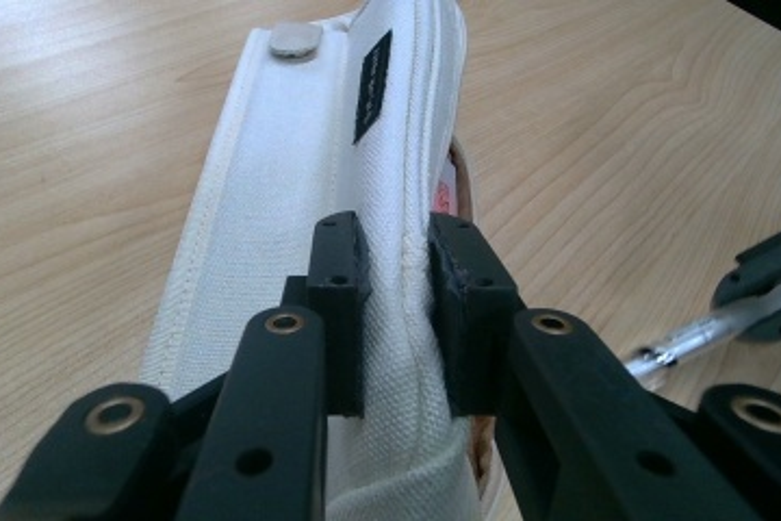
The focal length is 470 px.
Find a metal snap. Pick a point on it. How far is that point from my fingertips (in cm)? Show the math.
Where the fingertips would meet: pixel (404, 269), depth ≈ 11.2 cm
Metal snap: pixel (296, 40), depth ≈ 24.3 cm
Ahead = object depth - fingertip depth = 24.3 - 11.2 = 13.1 cm
Right of the fingertips ≈ -4.4 cm
Down from the fingertips ≈ -11.6 cm
Distance = √(ahead² + right² + down²) = √(13.1² + (-4.4)² + (-11.6)²) = 18.0 cm
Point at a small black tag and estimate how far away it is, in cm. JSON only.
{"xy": [374, 83], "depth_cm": 15.3}
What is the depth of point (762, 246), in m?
0.174
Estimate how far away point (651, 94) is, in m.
0.322
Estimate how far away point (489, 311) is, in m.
0.082
